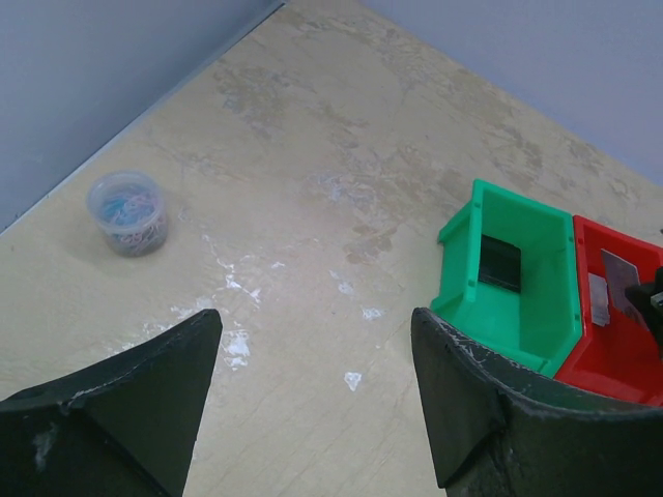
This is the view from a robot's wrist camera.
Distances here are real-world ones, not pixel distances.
The direct distance between point (x=617, y=331) and point (x=57, y=275) works out to 0.586 metres.
The distance between the lens and point (x=528, y=373) is 0.087 metres.
Depth-wise, of point (x=221, y=108) and point (x=604, y=173), the nearer is point (x=221, y=108).
Relative to the camera, point (x=501, y=247) sits at a depth of 0.482 metres.
